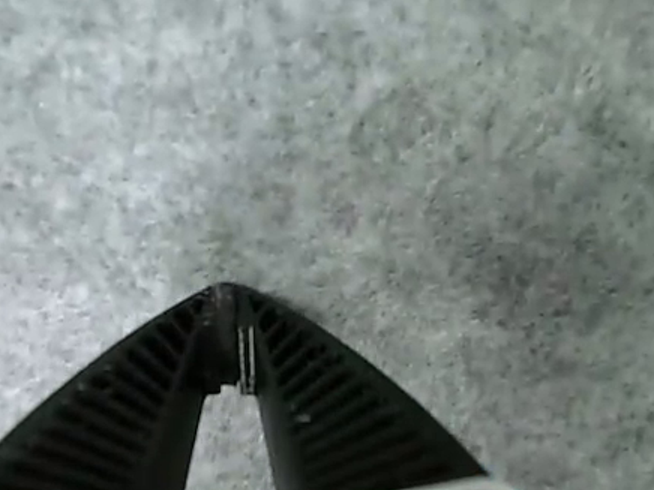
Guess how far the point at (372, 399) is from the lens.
Roughly 3.9 inches.
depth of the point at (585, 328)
Roughly 5.0 inches.
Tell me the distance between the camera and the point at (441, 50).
Roughly 4.2 inches.
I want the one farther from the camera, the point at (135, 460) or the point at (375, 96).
The point at (375, 96).
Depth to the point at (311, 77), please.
Roughly 4.2 inches.
